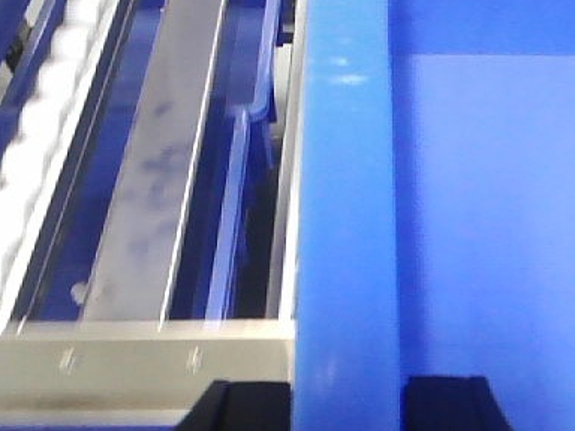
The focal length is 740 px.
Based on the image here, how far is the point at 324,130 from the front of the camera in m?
0.113

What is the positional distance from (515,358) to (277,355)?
10.2 cm

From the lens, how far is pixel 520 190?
294mm

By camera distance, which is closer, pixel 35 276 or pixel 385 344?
pixel 385 344

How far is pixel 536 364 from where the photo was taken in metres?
0.266

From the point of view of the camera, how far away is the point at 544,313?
0.907 ft

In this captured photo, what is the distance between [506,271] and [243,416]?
210 mm

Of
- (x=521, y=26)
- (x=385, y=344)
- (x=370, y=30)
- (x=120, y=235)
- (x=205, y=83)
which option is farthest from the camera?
(x=205, y=83)

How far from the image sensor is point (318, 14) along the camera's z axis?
0.131 metres

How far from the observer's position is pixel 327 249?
0.110 m

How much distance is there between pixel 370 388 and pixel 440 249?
22.1 centimetres

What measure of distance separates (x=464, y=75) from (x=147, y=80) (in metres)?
0.181

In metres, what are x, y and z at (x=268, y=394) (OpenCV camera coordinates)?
(-0.003, 0.025, 0.104)

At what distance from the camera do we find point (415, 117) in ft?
1.076

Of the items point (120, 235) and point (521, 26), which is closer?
point (521, 26)

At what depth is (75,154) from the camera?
45.2cm

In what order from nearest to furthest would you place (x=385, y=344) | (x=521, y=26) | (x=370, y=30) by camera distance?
(x=385, y=344), (x=370, y=30), (x=521, y=26)

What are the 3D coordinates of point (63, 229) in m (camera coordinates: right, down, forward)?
(-0.125, 0.008, 0.426)

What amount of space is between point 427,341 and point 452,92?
10.9 centimetres

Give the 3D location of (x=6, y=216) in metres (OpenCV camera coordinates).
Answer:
(-0.149, 0.000, 0.409)

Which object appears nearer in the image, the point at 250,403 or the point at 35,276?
the point at 250,403

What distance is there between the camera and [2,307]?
37.4 centimetres

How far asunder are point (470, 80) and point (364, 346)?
240mm
